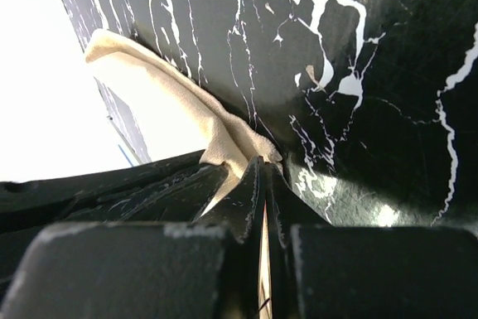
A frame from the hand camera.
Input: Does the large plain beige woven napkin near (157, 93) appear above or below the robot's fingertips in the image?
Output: Above.
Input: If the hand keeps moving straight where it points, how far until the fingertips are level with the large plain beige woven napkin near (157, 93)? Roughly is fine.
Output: Approximately 7 cm.
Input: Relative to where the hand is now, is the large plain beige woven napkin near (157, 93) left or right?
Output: Left.
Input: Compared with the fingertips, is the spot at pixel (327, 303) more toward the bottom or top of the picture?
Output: Bottom.
